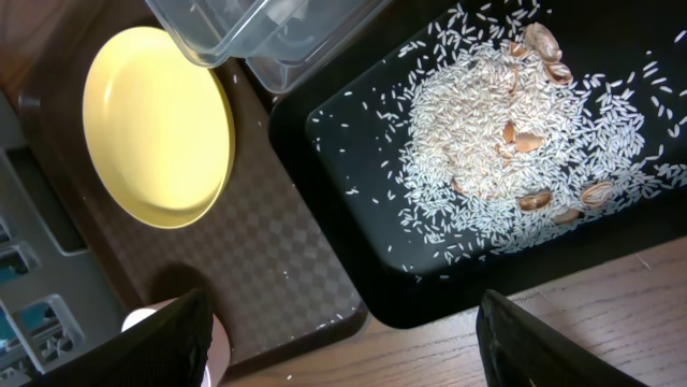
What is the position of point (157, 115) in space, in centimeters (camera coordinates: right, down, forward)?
(-17.9, -7.5, 33.9)

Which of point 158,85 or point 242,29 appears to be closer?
point 242,29

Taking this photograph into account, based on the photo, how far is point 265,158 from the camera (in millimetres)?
305

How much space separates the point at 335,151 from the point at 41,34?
1.211 feet

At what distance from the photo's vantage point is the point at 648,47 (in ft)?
0.634

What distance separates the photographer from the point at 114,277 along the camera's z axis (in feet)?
1.364

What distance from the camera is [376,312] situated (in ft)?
0.833

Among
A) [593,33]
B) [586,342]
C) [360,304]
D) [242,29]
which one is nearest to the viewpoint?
[242,29]

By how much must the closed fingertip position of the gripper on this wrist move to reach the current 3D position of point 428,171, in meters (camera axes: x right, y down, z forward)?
(0.065, -0.050, 0.159)

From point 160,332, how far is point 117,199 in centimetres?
34.2

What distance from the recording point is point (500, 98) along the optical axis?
225mm

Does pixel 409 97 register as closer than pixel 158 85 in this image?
Yes

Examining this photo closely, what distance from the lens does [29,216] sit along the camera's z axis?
0.395 meters

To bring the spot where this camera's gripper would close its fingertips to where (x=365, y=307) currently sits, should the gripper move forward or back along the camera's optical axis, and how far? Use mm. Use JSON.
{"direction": "forward", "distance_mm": 158}

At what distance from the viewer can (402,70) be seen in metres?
0.246

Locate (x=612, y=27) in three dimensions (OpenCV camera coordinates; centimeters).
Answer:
(15.5, -9.4, 19.7)

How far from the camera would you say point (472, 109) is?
0.233m

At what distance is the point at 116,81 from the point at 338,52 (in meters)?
0.249

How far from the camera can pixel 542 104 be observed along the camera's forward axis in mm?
217

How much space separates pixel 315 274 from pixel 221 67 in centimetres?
19.9

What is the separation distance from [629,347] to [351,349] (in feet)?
0.677

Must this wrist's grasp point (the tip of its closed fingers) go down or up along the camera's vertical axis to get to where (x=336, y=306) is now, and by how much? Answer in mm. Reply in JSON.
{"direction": "down", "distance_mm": 68}

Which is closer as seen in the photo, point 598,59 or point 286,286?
point 598,59

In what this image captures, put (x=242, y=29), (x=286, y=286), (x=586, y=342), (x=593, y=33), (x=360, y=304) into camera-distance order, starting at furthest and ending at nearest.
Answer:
(x=286, y=286) → (x=360, y=304) → (x=586, y=342) → (x=593, y=33) → (x=242, y=29)

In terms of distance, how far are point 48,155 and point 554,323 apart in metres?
0.549

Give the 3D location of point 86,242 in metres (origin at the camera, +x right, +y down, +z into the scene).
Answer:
(-0.308, 0.061, 0.418)

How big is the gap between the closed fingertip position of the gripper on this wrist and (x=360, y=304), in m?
0.215
